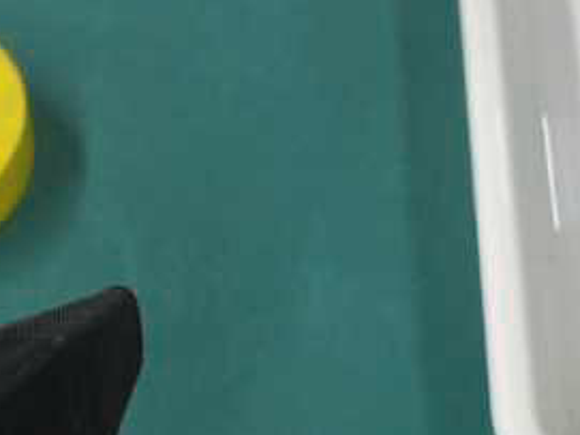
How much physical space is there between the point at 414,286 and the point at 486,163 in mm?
43

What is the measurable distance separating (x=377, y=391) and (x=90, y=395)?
0.673 ft

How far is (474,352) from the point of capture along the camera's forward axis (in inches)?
13.61

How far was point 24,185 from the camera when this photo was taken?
368 millimetres

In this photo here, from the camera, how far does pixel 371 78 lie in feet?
1.30

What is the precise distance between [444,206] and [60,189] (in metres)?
0.10

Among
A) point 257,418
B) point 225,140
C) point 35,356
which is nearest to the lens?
point 35,356

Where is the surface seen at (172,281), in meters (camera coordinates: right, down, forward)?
(-0.030, 0.016, 0.355)

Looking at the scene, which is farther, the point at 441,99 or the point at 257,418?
the point at 441,99

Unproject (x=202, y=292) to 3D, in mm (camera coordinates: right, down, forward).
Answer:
(-22, 19, 354)

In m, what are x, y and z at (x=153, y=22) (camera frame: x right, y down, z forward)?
(-0.039, -0.056, 0.406)

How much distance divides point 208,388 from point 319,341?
0.03m

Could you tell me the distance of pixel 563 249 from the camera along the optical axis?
0.37m

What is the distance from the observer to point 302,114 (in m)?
0.39

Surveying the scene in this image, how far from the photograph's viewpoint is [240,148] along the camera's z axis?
38.1cm

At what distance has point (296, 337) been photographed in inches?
13.67

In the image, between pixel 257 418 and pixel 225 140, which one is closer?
pixel 257 418

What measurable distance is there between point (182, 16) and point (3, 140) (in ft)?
0.26

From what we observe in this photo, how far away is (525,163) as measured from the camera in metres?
0.37

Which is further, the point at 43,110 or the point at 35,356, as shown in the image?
the point at 43,110

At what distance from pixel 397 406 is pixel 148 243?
7.8cm

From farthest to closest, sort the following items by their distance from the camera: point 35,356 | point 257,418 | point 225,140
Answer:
point 225,140
point 257,418
point 35,356

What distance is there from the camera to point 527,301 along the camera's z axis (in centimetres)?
31.4
